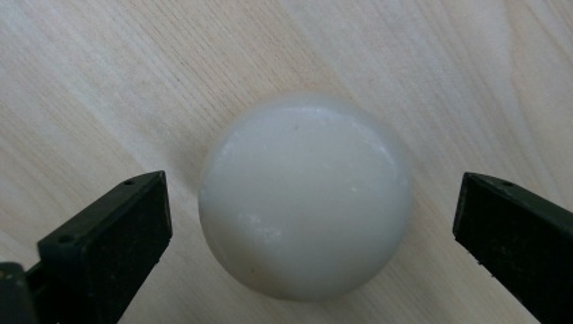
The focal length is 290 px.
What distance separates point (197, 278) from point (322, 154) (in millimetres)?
84

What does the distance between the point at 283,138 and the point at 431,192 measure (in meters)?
0.077

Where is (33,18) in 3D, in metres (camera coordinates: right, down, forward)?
(-0.093, -0.053, 0.107)

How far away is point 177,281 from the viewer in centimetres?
12.8

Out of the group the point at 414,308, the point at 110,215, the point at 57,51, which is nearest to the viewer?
the point at 110,215

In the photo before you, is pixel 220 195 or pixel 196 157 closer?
pixel 220 195

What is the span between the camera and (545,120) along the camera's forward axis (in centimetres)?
12.1

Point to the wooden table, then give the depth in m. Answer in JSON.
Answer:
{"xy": [102, 81], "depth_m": 0.112}

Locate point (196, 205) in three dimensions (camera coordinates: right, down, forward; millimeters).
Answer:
(-37, 18, 122)

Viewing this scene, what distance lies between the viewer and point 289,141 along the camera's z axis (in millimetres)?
84

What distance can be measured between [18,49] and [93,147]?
1.72 inches

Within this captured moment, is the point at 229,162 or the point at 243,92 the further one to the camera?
the point at 243,92

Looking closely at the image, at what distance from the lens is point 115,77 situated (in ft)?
0.366

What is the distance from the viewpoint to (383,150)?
87mm

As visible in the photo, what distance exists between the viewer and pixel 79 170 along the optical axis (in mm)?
118

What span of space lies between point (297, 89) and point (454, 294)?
117 millimetres

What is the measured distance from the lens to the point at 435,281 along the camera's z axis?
133 mm

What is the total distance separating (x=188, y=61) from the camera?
111 mm
